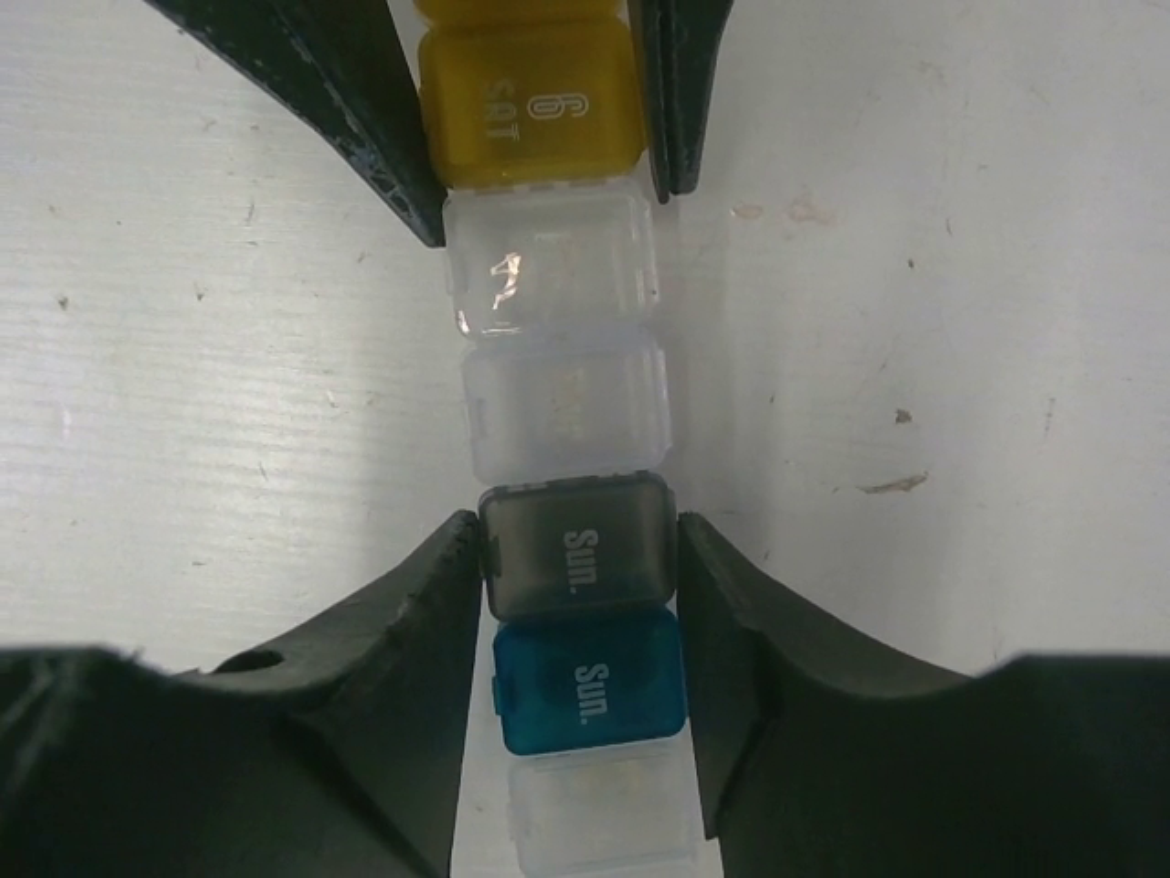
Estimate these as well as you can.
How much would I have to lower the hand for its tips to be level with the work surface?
1.6 centimetres.

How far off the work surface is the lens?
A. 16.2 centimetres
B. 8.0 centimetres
A. 16.2 centimetres

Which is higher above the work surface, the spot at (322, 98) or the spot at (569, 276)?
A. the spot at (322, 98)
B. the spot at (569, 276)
A. the spot at (322, 98)

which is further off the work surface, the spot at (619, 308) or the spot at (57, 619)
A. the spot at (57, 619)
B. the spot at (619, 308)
B. the spot at (619, 308)

